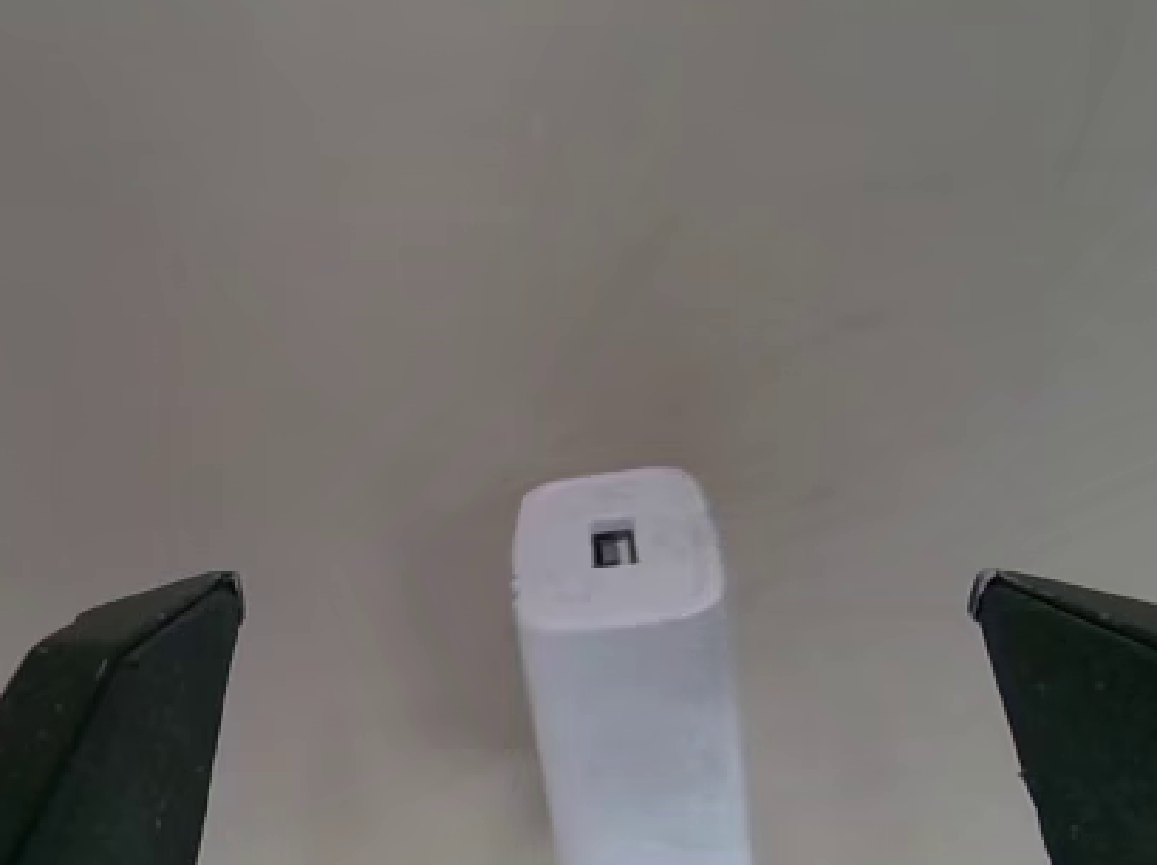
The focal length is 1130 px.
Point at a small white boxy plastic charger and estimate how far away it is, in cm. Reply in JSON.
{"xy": [635, 708], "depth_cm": 10.7}
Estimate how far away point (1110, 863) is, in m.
0.08
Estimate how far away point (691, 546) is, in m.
0.11
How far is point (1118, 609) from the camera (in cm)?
8.5
